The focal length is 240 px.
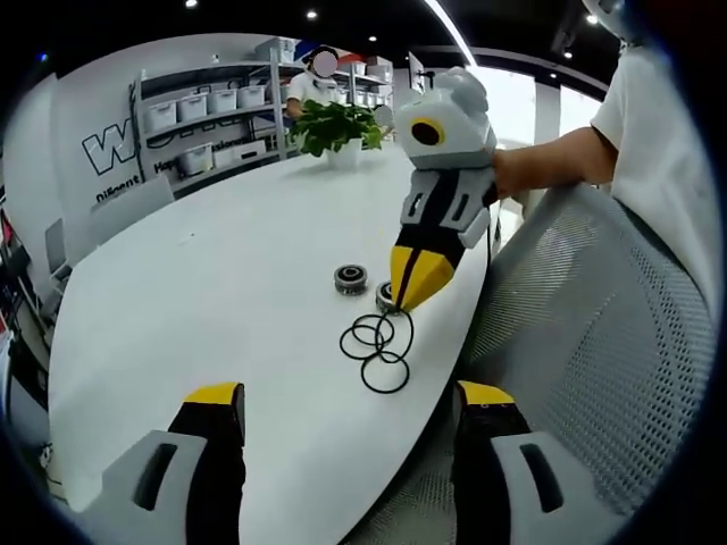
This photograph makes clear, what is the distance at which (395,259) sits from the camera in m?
0.186

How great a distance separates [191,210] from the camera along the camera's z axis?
2.114 feet

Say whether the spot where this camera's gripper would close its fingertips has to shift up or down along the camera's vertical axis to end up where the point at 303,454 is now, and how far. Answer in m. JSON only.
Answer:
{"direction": "down", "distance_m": 0.078}

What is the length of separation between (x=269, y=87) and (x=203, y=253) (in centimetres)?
256.9

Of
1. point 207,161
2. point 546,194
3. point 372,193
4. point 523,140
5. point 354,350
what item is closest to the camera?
point 354,350

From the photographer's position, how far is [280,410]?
0.573 ft

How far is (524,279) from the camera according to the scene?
0.814 ft

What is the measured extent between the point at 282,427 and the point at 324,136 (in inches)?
35.74

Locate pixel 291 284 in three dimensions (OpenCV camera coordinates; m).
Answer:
(-0.090, 0.009, 0.312)

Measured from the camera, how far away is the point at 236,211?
22.43 inches

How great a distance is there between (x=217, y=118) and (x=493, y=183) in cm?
252.4

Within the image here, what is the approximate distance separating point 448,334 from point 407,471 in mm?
146

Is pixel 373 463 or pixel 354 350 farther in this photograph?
pixel 354 350

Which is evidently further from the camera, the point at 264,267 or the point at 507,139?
the point at 507,139

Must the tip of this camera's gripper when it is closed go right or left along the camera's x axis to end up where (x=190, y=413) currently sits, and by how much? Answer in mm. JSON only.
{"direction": "left", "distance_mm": 70}

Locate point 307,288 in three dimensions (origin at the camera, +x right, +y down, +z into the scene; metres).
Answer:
(-0.066, 0.014, 0.303)

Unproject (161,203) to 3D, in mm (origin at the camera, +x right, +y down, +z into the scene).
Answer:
(-934, -351, 813)

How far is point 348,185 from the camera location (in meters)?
0.682

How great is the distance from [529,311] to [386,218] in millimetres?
335

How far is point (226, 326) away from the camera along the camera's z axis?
0.250 meters

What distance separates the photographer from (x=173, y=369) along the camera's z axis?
19.5 centimetres

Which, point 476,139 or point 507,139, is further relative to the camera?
point 507,139

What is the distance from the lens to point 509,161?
0.627 feet

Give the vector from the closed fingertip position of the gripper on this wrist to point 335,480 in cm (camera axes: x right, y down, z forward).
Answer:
(-2.0, 9.0, 1.3)

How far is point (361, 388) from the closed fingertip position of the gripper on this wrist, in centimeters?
8.7

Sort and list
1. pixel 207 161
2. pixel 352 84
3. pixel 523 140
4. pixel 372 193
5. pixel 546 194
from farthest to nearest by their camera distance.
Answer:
pixel 523 140 → pixel 352 84 → pixel 207 161 → pixel 372 193 → pixel 546 194

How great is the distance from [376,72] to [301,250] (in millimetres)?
4576
